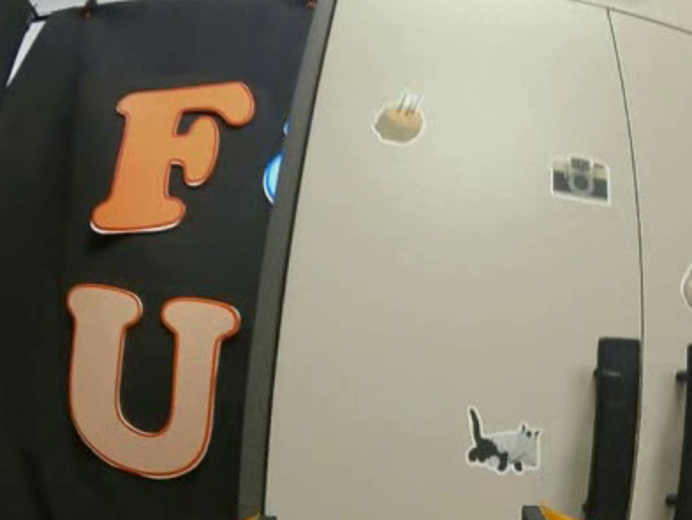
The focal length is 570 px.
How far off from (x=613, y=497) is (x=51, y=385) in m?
0.972

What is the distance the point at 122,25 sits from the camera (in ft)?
3.833

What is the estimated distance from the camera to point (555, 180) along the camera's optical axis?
1.294 ft

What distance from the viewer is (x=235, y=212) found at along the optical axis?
0.961 m

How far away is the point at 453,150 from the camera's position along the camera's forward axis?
1.317 ft

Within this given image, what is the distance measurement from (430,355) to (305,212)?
0.139 m

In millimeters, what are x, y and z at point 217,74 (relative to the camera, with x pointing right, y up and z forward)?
(-267, 426, 1070)

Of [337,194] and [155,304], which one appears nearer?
[337,194]

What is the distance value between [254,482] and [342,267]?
0.569 ft

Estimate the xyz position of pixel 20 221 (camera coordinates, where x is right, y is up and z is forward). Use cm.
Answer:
(-67.6, 9.3, 102.3)

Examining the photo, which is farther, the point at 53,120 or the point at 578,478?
the point at 53,120

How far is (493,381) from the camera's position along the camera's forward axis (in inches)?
13.80

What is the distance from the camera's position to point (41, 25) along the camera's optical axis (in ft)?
4.001

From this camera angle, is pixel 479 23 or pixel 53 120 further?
pixel 53 120

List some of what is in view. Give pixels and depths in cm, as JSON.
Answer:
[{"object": "shoe cabinet", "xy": [504, 334], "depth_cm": 36.0}]

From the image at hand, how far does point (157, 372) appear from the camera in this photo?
2.982 ft

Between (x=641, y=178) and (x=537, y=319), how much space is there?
0.543 feet

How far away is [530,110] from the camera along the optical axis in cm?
41.4
